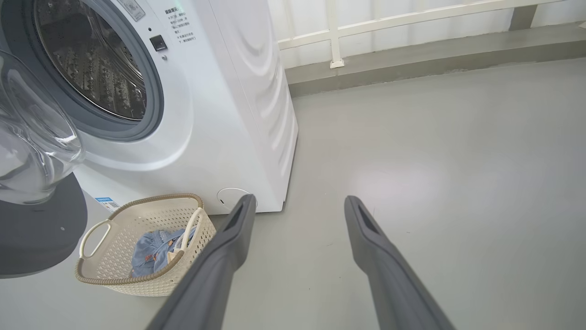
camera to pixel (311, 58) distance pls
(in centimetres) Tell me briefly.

I'd estimate 120.6cm.

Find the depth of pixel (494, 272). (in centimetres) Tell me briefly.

Close to 39.6cm.

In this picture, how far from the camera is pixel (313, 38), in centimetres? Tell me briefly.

That's 106.6cm.

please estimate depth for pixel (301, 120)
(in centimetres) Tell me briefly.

Estimated at 97.3cm.

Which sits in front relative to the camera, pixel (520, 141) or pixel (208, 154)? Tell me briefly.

Pixel (208, 154), it seems.

